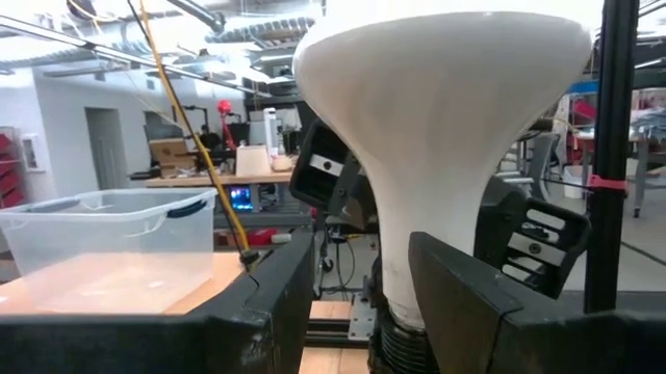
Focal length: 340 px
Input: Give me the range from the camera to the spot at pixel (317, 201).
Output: 26.5 cm
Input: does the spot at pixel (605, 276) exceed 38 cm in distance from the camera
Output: yes
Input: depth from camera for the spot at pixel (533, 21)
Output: 8.5 cm
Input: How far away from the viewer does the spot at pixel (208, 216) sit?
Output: 88.3 cm
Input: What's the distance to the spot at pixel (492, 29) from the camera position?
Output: 8.6 cm
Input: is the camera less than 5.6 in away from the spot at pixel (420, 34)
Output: yes
